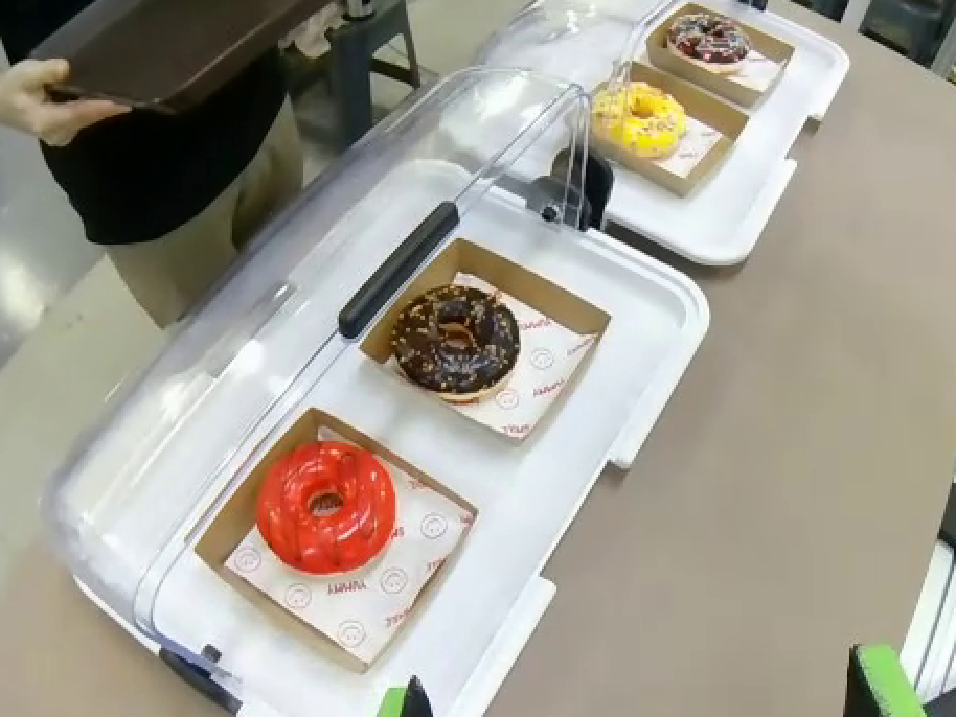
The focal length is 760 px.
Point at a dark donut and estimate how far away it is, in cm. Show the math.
Position in the image: (454, 335)
Edges: (394, 341), (519, 341)
Size in pixels = 519 − 394 = 125 px
Actual size ≈ 9.1 cm
Depth = focal length × actual size / size in pixels = 760 × 9.1 / 125 = 55.3 cm
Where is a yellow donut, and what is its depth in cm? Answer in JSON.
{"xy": [641, 120], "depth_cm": 67.2}
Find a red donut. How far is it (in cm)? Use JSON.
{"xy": [329, 496], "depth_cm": 48.8}
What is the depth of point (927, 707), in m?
0.629
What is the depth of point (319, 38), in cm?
150.3
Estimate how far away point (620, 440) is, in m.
0.528
